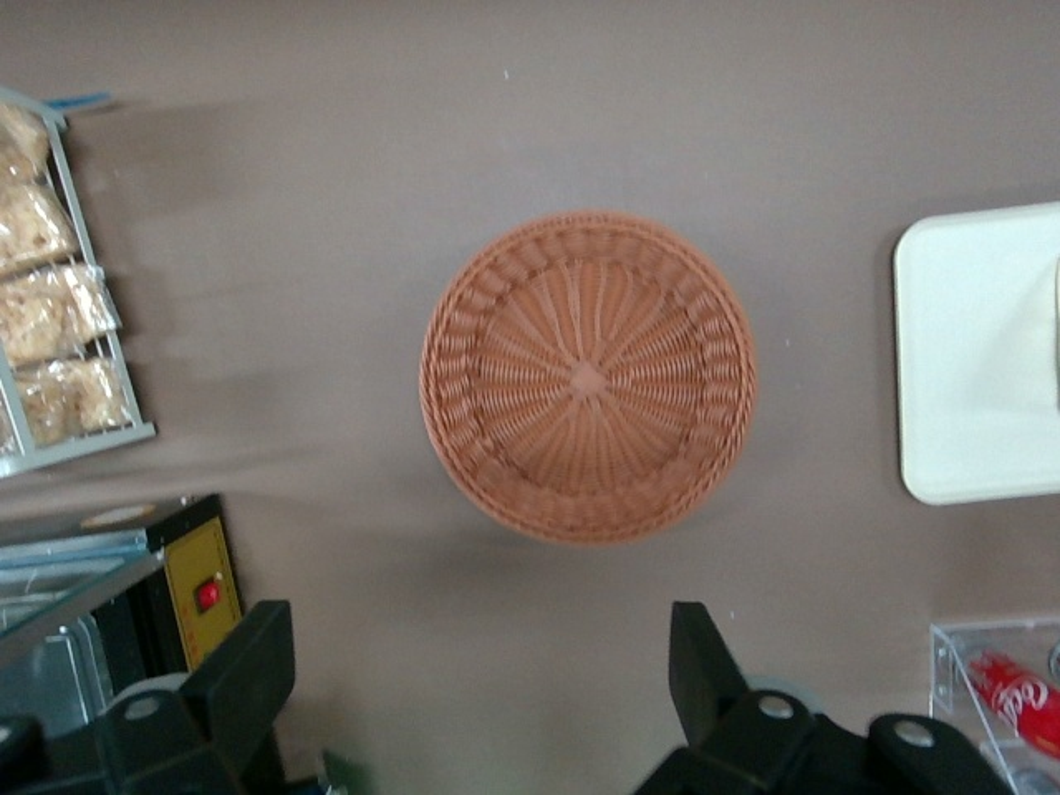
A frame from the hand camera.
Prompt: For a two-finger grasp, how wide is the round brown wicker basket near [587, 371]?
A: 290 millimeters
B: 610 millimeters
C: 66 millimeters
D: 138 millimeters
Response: A

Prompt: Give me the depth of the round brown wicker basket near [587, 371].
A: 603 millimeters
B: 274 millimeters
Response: A

